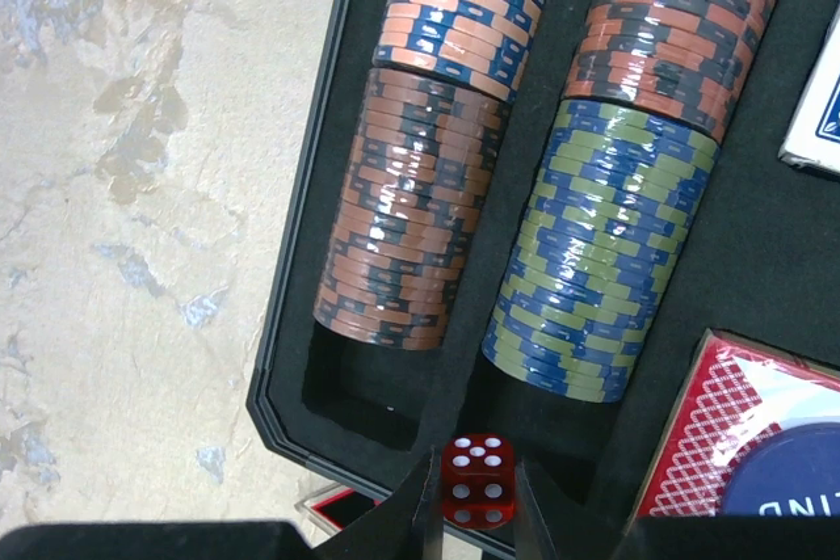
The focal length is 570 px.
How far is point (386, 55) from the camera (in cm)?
13.6
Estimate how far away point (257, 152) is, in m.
0.23
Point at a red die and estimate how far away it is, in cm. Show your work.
Location: (477, 464)
Edges: (478, 434), (478, 529)
Size in pixels = 529 − 434 = 95 px
True size ≈ 2.2 cm
Distance from the camera = focal length × true size ÷ size in pixels = 570 × 2.2 ÷ 95 = 13.2 cm
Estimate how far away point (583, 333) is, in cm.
13.3
